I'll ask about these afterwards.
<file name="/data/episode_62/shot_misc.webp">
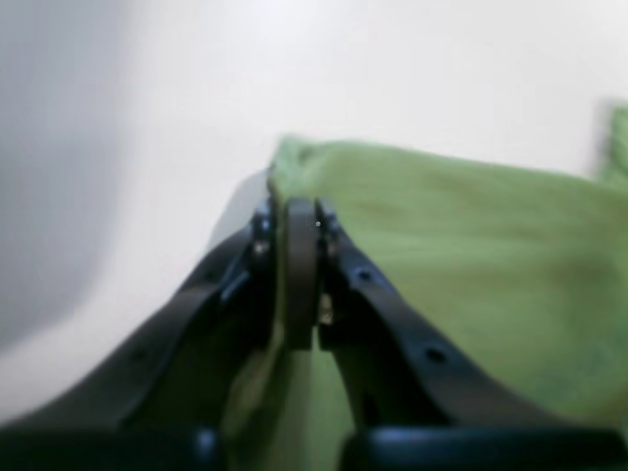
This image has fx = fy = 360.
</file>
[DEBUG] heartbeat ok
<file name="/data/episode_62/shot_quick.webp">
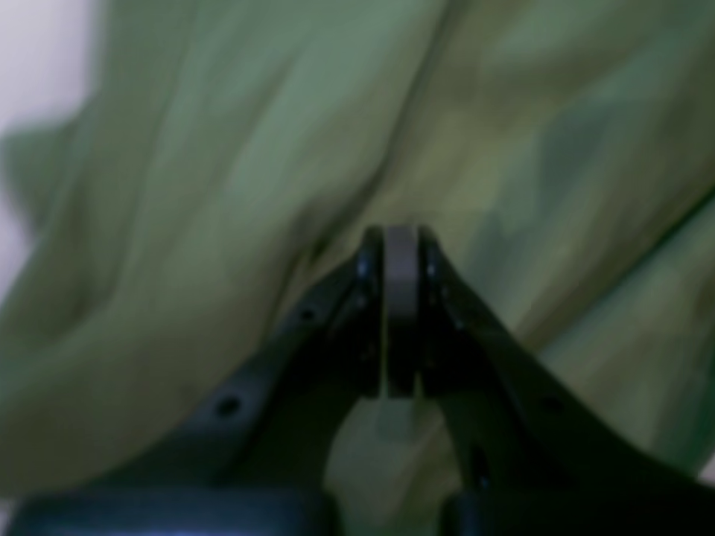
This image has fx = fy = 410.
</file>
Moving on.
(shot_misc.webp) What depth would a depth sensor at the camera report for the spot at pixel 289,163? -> The picture puts the spot at pixel 289,163 at a depth of 6.9 inches.
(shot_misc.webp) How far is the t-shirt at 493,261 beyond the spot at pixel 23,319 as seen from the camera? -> With the spot at pixel 23,319 set to zero depth, the t-shirt at 493,261 sits at 2.3 inches.
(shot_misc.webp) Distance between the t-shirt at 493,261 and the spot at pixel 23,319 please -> The distance of the t-shirt at 493,261 from the spot at pixel 23,319 is about 8.4 inches.
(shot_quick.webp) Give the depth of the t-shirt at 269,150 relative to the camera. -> The estimated depth of the t-shirt at 269,150 from the camera is 4.9 inches.
